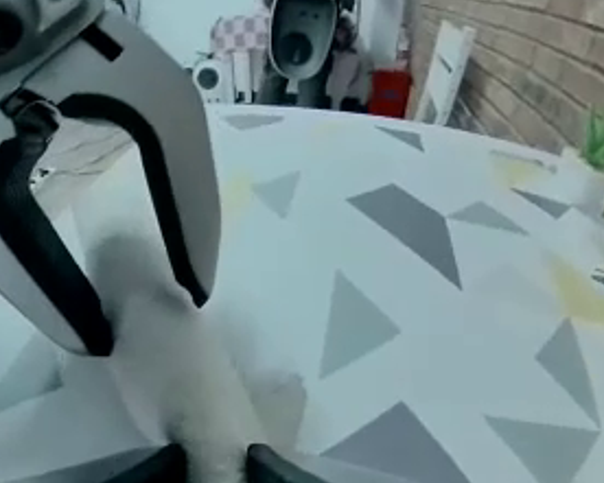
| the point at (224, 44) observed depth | 204 centimeters |
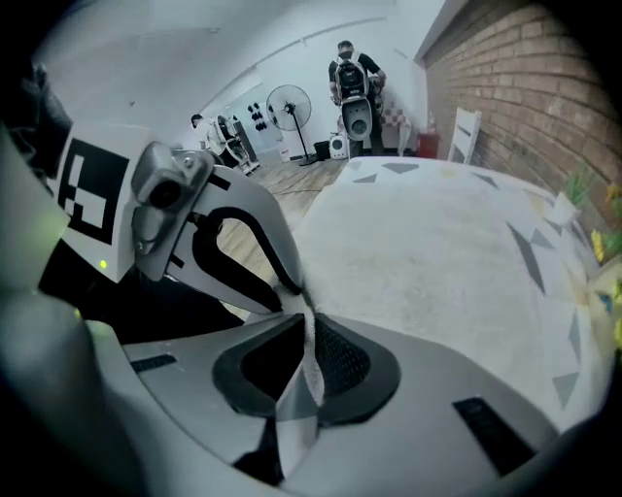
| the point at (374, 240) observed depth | 16 centimeters |
